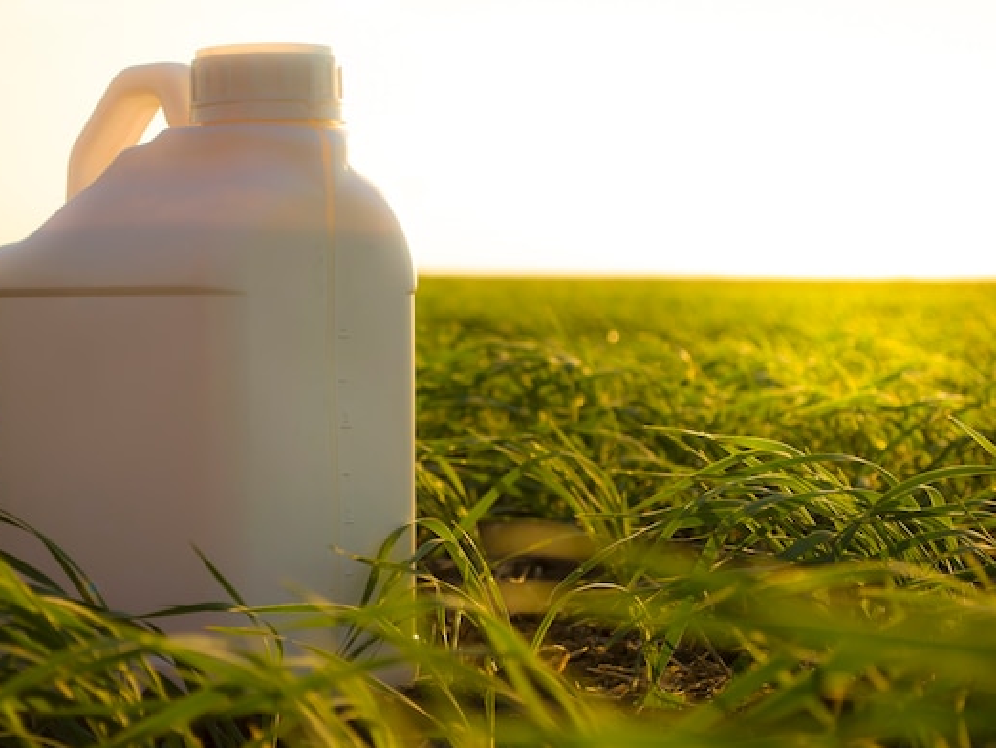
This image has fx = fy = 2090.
Measured in 3D, the distance from the white plastic jerrycan at [211, 349] to the white screw cap at [266, 83] is 13 centimetres.
The camera sees the jerrycan handle at a depth of 105 centimetres.
Measured along its longest side, the white screw cap is about 7 centimetres.
In reality, the jerrycan handle is 3 centimetres wide.
